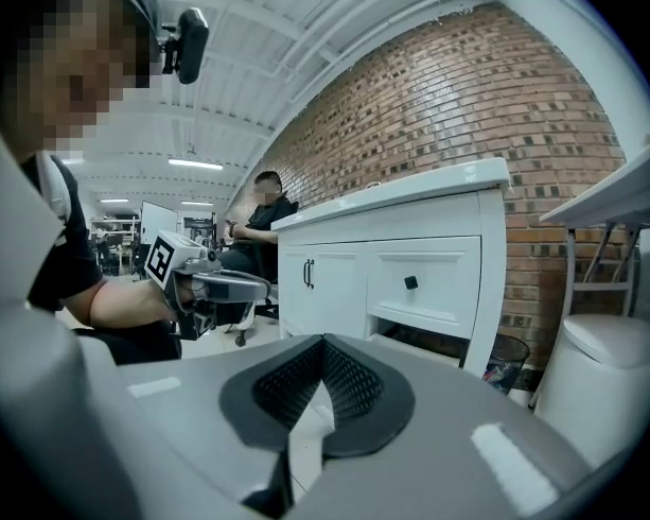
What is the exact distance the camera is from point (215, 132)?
7.501ft

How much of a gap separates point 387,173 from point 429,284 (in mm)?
778

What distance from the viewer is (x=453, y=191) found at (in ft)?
0.86

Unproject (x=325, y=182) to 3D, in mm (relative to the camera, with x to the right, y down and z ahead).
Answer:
(1, -674, 1296)

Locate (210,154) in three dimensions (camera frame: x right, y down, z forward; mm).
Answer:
(-2785, -2559, 2947)

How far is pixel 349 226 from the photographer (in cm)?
51.9

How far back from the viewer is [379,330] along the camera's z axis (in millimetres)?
504

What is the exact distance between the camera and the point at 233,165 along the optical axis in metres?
3.53

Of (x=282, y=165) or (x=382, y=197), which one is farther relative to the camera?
(x=282, y=165)

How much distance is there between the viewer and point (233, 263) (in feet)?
3.04

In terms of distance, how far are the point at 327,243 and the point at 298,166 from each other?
1.48 metres

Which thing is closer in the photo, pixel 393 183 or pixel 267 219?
pixel 393 183

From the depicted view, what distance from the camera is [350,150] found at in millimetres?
1041

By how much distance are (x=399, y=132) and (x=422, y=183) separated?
2.515 feet

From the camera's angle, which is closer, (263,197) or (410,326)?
(410,326)

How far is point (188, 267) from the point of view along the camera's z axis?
0.18 meters

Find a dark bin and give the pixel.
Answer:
[507, 362]

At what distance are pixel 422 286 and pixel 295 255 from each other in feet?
2.00
